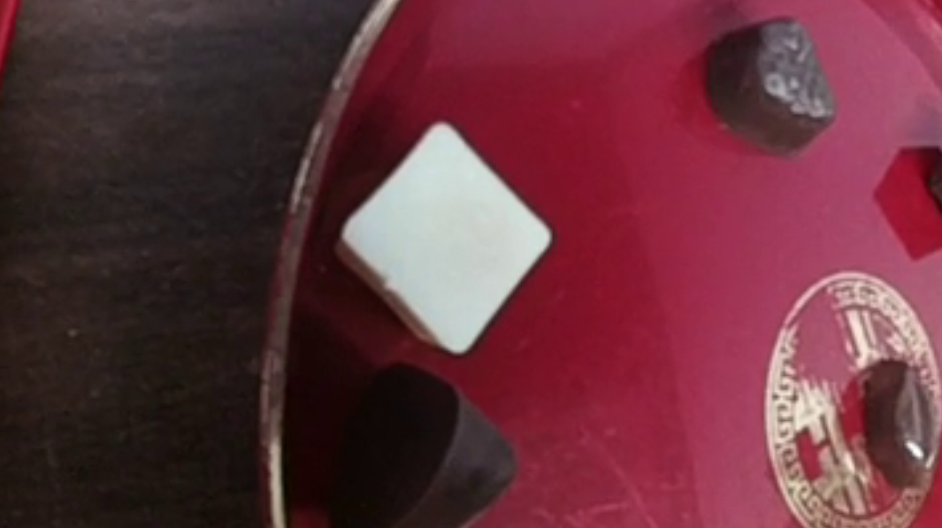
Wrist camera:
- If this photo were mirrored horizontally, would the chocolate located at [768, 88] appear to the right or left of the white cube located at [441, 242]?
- left
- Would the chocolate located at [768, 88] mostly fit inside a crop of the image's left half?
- no
